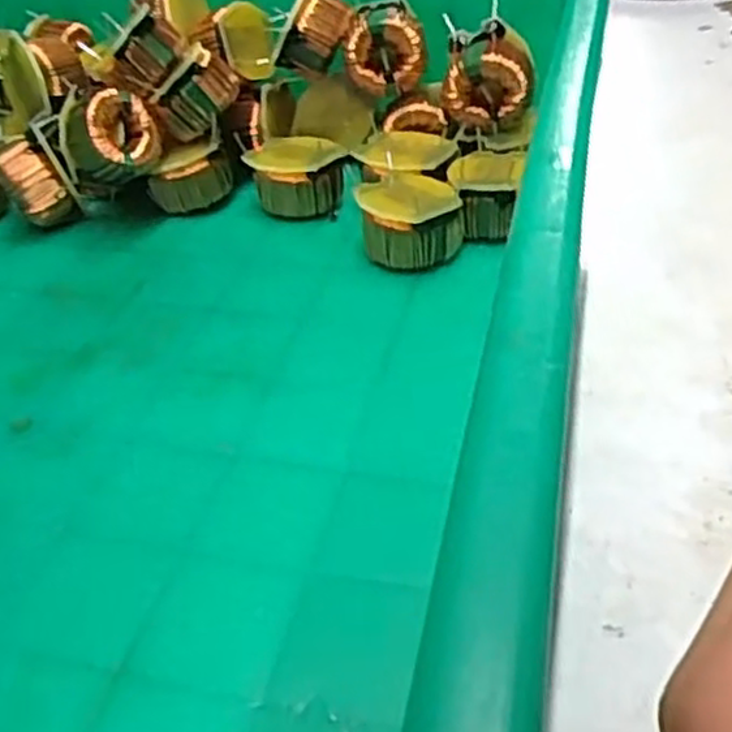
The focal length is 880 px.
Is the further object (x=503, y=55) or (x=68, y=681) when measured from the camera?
(x=503, y=55)

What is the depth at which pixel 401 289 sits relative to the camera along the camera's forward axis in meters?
0.246

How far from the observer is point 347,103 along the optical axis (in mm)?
301

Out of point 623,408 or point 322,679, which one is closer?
point 322,679

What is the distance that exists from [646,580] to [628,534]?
0.035 ft

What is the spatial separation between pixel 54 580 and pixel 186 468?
0.120 feet

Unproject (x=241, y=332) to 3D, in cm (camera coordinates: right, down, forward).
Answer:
(-3.3, -0.9, 23.4)

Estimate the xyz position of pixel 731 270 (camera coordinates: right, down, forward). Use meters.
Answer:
(0.103, -0.027, 0.250)

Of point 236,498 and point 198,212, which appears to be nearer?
point 236,498

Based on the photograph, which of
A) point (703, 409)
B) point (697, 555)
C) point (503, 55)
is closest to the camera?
point (697, 555)

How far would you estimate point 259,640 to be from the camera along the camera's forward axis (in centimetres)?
15.6

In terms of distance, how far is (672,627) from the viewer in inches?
6.19

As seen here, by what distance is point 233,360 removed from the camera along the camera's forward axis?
22.4 centimetres

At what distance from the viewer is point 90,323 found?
0.238m

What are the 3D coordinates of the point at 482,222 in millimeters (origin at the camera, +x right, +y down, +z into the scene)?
(34, -42, 258)

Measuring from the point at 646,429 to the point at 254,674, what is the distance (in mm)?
102

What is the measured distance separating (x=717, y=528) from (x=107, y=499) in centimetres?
12.3

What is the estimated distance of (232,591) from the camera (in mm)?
165

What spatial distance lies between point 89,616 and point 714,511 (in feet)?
0.402

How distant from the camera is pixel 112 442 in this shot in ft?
0.654

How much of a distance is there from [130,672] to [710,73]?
345mm

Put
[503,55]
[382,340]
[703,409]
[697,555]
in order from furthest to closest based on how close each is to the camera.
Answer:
[503,55]
[382,340]
[703,409]
[697,555]

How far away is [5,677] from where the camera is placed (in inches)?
5.97
